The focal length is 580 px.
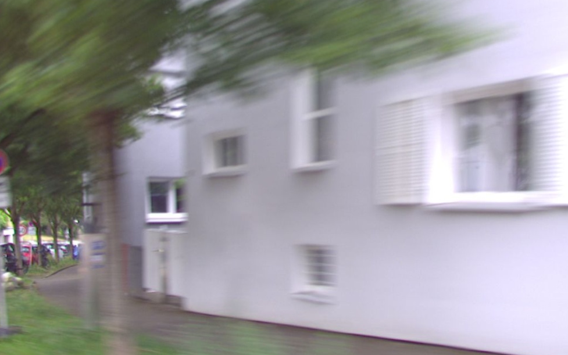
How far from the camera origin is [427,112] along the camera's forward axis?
21.9ft

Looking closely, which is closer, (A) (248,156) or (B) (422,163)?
(B) (422,163)

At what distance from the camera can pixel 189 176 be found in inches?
446

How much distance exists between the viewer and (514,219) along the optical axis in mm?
5753

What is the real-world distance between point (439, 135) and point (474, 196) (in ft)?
2.61

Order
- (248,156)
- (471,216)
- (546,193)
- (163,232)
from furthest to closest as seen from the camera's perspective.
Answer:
(163,232), (248,156), (471,216), (546,193)

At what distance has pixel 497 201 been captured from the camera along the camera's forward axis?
6.11 metres

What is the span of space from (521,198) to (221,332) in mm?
5326

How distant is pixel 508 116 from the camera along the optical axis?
6.15 meters

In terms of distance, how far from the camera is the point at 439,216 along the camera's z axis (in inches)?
257

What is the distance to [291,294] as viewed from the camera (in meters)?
8.71

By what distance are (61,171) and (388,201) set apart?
5.90 metres

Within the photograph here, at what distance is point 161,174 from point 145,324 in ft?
22.0

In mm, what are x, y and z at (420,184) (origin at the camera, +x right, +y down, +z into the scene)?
(1592, 74, 6691)

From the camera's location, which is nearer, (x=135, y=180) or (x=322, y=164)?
(x=322, y=164)

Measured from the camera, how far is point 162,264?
13.0m

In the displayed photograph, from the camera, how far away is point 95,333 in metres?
8.87

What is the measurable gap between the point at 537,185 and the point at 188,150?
712 centimetres

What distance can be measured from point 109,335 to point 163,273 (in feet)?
14.1

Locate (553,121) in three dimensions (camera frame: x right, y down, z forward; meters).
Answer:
(2.58, -0.53, 5.41)

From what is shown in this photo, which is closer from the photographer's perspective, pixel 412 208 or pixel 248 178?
pixel 412 208

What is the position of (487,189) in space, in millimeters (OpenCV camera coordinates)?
(2229, 122, 6201)

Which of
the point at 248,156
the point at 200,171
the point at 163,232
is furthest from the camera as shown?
the point at 163,232
